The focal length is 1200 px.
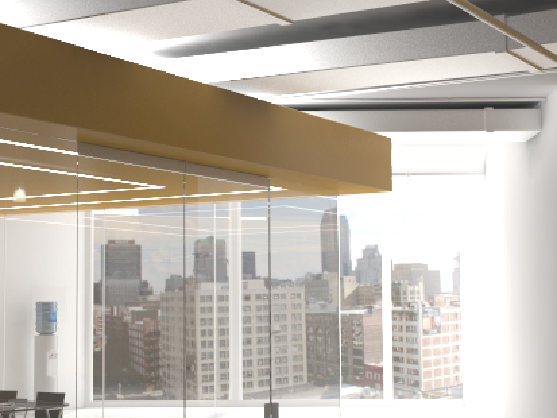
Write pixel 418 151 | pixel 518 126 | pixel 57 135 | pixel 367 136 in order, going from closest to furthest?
pixel 57 135 < pixel 367 136 < pixel 518 126 < pixel 418 151

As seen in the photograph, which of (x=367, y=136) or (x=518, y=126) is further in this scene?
(x=518, y=126)

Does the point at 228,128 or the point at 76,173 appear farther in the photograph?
the point at 228,128

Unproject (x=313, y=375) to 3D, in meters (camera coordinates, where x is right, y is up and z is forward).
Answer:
(0.42, -2.00, 14.39)

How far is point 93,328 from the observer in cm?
1082

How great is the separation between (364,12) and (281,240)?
3.61 meters

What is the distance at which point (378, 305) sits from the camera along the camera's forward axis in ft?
73.9

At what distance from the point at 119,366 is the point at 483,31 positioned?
14.8ft

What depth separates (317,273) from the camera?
14612 millimetres

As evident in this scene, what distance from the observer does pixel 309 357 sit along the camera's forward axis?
47.0 ft

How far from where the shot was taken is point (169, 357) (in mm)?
11820

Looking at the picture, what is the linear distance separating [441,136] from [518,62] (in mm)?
5370

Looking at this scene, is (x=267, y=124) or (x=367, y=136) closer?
(x=267, y=124)

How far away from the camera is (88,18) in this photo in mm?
9594

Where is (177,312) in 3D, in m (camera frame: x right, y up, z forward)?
(-1.02, -1.04, 11.98)

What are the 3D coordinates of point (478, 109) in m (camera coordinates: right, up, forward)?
(2.63, 1.31, 15.87)

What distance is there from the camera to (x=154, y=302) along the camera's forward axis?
459 inches

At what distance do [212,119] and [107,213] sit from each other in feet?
4.93

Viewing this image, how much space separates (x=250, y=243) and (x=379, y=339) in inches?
381

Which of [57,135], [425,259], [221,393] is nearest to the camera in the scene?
[57,135]

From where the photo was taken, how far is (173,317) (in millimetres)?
11921

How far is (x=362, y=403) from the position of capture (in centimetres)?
2233

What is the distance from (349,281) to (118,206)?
1179cm
